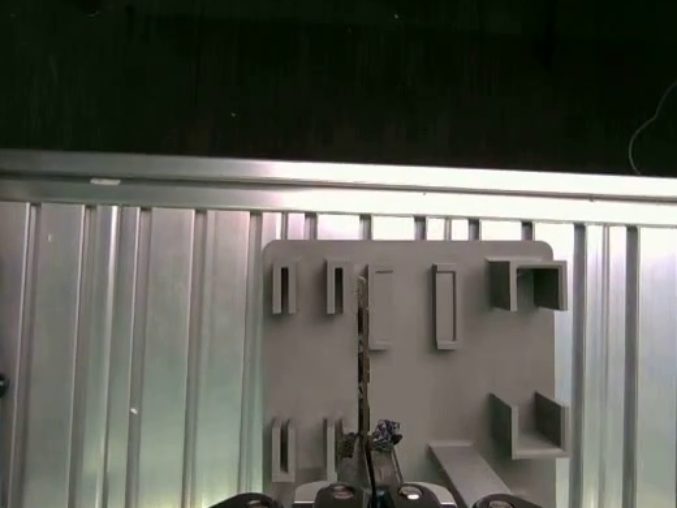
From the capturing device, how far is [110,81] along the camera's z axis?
1117 mm

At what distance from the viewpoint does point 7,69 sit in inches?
43.80

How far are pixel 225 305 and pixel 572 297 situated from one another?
0.251m

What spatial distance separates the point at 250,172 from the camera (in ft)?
1.206

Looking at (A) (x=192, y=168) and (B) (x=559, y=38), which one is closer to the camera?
(A) (x=192, y=168)

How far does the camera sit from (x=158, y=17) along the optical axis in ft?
3.692

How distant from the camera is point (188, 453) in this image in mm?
366

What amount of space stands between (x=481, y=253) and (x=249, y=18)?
3.208 ft

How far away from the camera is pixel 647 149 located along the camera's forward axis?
118.3cm

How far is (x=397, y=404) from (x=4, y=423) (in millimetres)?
277

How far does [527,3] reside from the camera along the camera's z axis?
46.02 inches

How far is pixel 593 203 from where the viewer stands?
0.381 m

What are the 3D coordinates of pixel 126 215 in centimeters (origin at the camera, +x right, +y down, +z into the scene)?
(-15.1, -2.8, 36.4)

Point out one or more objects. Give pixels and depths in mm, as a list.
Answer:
- grey holder tray (419, 401): 366 mm
- ribbed metal table (138, 351): 364 mm

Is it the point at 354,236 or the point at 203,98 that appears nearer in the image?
the point at 354,236

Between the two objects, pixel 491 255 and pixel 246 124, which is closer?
pixel 491 255

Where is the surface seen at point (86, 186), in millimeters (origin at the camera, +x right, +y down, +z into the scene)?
(-180, -48, 363)

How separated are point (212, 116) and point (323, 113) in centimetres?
24.4
